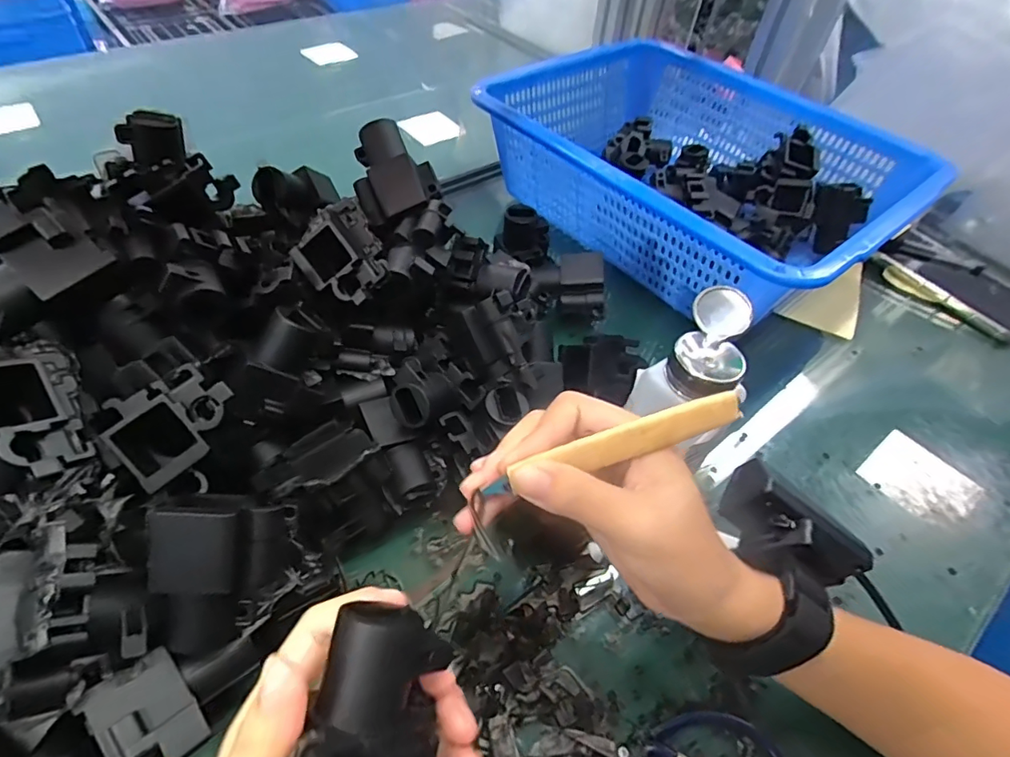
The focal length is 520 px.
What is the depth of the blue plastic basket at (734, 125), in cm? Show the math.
Edge pixels: (472, 90), (878, 250)
Physical size: about 46.1 cm
Size in the image = sqrt((878 - 472)^2 + (250 - 90)^2) = 436 px
Distance = focal length * physical size / size in the image = 520 * 46.1 / 436 = 55.0 cm
